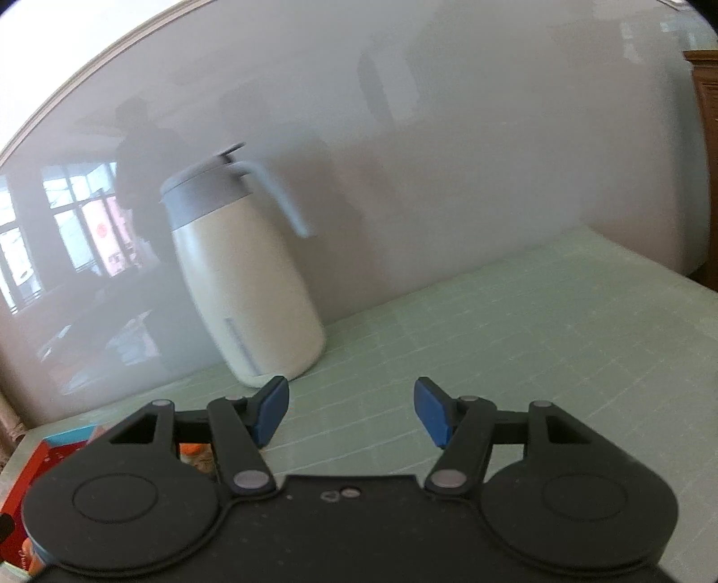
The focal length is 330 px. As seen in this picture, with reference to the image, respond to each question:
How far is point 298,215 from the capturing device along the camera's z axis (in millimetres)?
326

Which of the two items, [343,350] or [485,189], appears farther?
[485,189]

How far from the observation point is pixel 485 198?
444 mm

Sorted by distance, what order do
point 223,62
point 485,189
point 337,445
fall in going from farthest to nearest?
point 485,189, point 223,62, point 337,445

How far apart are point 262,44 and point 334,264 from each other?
33.4cm

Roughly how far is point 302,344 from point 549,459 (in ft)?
1.094

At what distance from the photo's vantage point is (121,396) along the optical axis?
516mm

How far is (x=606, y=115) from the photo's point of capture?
0.395m

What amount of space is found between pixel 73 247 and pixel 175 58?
34.1 cm

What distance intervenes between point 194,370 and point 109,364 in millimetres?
183

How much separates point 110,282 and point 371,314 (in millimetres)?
420

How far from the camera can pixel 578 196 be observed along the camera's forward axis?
1.474 feet

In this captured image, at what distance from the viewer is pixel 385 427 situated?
0.886ft

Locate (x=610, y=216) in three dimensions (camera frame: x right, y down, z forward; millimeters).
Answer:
(481, -164, 464)

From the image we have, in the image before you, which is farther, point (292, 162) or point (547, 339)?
point (292, 162)

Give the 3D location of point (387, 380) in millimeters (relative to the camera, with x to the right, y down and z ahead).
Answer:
(37, 75, 326)

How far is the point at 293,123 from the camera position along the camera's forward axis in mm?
388

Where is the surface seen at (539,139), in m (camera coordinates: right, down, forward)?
(0.295, -0.258, 0.413)

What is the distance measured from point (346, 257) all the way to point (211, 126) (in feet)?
0.873

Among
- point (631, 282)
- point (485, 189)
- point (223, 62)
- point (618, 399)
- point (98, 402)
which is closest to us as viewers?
point (618, 399)

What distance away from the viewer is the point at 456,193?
440 millimetres

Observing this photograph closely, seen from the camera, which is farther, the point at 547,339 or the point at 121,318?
the point at 121,318

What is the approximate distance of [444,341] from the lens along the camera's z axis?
345mm
